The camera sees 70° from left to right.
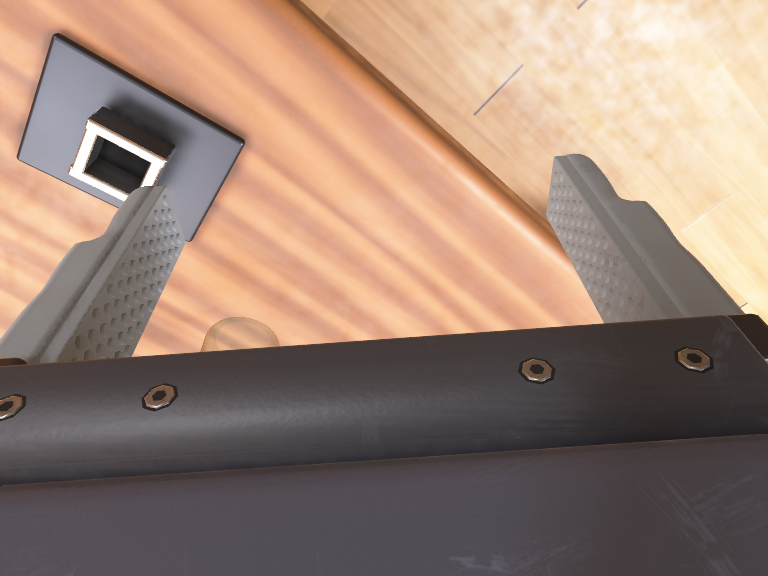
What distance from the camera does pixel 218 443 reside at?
0.066 m

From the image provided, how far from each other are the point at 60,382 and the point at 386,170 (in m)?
0.348

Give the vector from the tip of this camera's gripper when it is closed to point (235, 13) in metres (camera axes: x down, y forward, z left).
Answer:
(-0.145, 0.177, 0.086)

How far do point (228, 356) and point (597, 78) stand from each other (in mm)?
1267

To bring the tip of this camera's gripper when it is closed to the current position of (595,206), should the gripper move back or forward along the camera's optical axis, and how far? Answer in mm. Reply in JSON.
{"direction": "back", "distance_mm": 31}

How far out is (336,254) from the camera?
1.477ft

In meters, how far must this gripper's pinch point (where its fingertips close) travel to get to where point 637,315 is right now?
0.084

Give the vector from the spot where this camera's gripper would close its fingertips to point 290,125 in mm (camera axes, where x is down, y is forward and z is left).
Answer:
(-89, 221, 59)

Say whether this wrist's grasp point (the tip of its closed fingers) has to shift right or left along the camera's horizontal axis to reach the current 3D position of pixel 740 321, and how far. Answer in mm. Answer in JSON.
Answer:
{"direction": "right", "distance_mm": 67}

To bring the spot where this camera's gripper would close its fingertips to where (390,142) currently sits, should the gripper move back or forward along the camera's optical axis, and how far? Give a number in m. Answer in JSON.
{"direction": "forward", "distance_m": 0.232}

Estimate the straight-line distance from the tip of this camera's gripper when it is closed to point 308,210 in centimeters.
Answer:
27.0

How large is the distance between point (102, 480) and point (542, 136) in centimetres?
128.7

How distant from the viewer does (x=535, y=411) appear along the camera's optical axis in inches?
2.63

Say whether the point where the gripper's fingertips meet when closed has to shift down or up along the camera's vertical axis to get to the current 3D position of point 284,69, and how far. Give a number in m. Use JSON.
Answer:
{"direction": "up", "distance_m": 0.119}

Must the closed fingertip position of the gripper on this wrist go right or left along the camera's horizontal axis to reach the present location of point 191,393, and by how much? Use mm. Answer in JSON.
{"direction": "left", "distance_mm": 19}

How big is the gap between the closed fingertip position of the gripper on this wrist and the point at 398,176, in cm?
25.5

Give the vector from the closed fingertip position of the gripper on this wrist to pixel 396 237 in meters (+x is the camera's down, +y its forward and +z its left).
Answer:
(-0.015, 0.281, -0.017)

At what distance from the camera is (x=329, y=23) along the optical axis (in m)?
1.076

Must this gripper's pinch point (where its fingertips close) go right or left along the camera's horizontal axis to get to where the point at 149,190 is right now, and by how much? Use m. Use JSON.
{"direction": "left", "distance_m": 0.059}

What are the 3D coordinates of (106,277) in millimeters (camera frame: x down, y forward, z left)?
(-2, 120, 61)
